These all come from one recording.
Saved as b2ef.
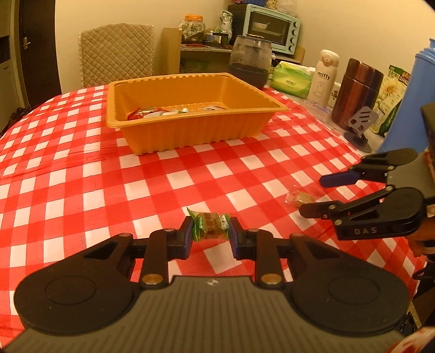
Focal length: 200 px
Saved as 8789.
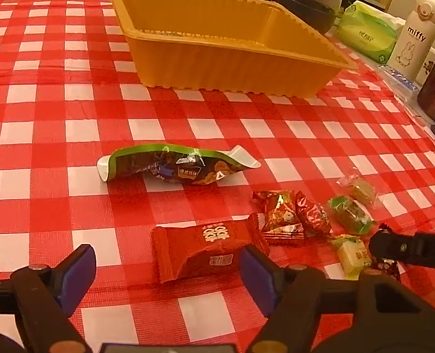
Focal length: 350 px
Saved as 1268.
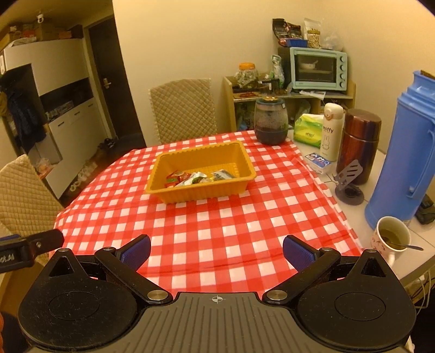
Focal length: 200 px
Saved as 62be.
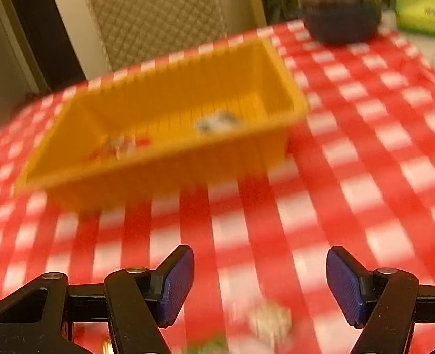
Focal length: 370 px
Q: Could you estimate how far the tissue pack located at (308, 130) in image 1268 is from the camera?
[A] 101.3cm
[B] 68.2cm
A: B
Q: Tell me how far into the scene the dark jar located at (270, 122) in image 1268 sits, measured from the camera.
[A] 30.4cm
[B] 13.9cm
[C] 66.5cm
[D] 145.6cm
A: C
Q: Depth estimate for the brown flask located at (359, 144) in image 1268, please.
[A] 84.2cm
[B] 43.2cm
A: B
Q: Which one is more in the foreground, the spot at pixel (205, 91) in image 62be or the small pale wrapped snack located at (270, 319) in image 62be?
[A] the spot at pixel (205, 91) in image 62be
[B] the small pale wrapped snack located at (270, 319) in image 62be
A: B
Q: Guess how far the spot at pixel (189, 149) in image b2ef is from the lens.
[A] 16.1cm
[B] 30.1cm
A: B
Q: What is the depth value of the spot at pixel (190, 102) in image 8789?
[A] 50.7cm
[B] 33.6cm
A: B
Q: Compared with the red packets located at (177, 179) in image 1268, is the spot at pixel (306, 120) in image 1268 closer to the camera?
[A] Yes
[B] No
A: B
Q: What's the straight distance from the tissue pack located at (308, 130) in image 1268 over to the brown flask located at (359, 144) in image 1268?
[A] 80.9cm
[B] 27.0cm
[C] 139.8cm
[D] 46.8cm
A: B
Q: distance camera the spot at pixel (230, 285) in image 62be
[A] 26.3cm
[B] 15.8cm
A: A
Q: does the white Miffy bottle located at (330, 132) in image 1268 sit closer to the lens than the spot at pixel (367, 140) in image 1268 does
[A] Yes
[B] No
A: B
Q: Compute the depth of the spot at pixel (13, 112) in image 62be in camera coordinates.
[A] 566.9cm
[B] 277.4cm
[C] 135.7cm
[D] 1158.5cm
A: B
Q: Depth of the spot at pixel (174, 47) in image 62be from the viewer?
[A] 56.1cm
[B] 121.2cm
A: B
